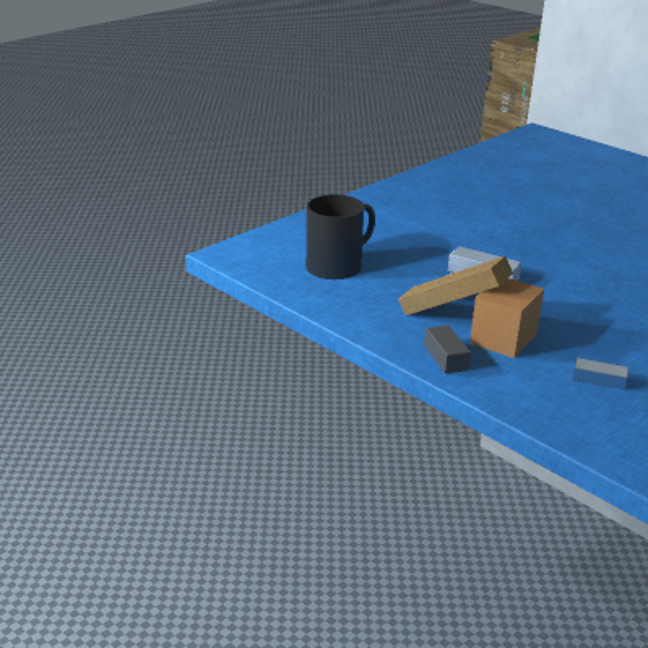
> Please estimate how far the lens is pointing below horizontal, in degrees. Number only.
30
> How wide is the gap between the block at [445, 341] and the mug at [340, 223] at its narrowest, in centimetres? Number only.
20.3
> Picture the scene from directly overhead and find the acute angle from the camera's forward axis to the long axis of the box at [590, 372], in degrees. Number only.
72
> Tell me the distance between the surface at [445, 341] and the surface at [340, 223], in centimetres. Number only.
25.1
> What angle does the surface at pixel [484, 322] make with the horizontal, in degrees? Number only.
90
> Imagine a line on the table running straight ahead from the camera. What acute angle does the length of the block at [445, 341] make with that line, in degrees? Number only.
18
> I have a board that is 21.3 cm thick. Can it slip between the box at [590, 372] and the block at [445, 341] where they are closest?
Nope.
